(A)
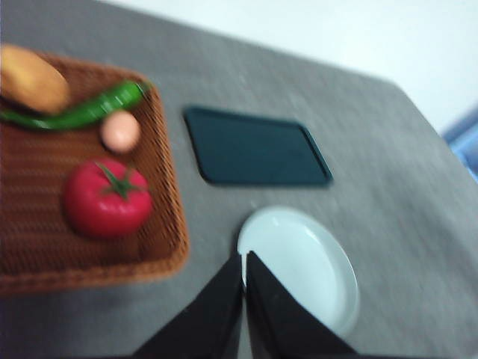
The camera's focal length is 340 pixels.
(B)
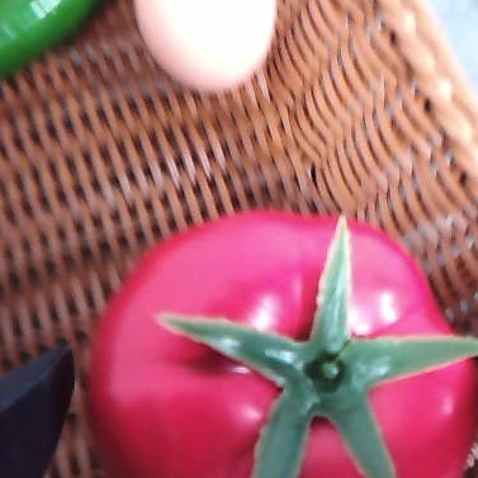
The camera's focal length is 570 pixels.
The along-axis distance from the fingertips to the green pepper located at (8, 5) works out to 3.2 in.
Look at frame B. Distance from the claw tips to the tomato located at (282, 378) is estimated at 0.8 in.
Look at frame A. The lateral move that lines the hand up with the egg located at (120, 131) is 5.9 in left.
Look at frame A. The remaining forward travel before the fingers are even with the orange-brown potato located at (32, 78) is 10.0 in.
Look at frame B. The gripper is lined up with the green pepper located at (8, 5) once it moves 3.3 in left and 2.8 in up.
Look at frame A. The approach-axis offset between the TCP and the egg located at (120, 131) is 11.7 in.
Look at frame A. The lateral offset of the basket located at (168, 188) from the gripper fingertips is 3.3 in left.
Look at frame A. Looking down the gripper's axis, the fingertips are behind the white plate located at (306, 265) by 11.9 in.
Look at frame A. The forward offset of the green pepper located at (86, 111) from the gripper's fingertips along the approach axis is 12.2 in.
